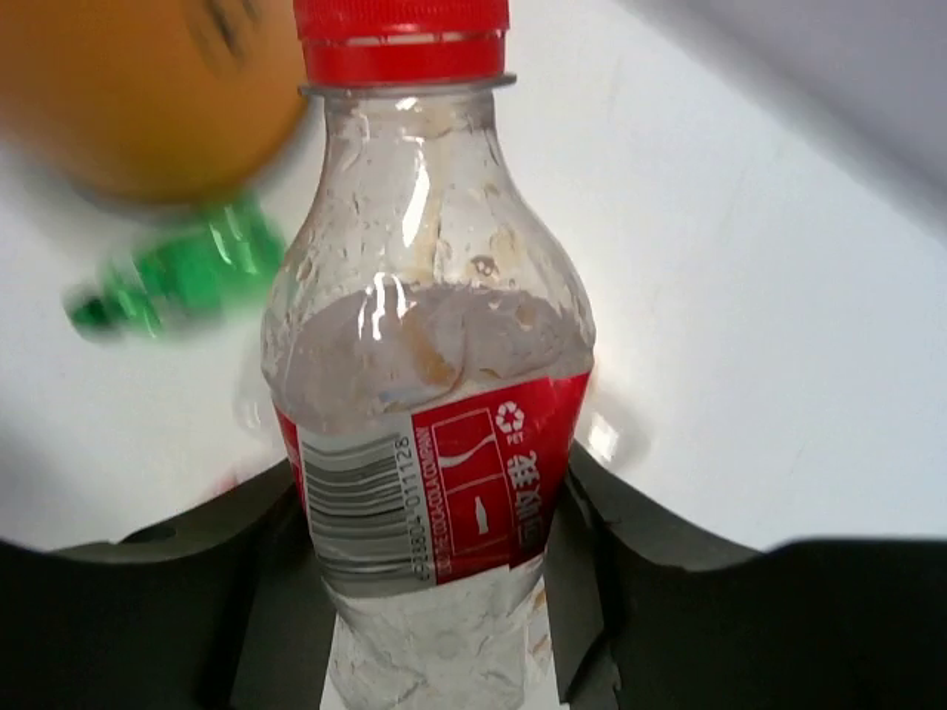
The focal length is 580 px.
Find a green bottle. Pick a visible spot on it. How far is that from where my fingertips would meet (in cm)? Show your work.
Where the fingertips would meet: at (449, 428), depth: about 14.9 cm
Green bottle: at (215, 265), depth: about 43.2 cm
Forward = object depth - fingertip depth = 43.2 - 14.9 = 28.3 cm
Right of the fingertips: about -18.8 cm
Down from the fingertips: about -9.0 cm
Straight-line distance = sqrt(forward^2 + right^2 + down^2) = sqrt(28.3^2 + (-18.8)^2 + (-9.0)^2) = 35.1 cm
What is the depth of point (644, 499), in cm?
9.1
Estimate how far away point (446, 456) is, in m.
0.088
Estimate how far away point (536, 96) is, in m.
0.457
